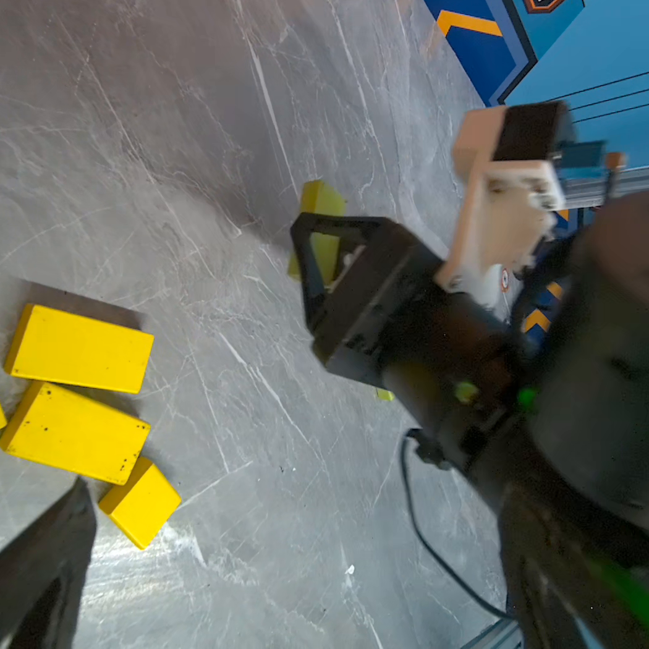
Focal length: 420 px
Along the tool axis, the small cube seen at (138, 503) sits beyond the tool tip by 80 millimetres.
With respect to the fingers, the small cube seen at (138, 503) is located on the left.
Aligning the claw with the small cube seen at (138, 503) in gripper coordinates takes 84 millimetres left and 110 millimetres down.
